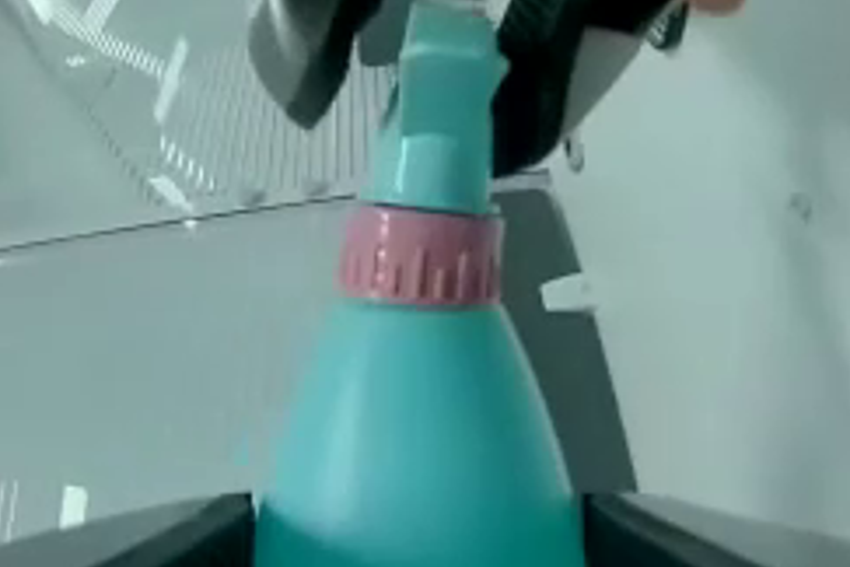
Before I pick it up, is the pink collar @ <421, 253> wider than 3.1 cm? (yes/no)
No
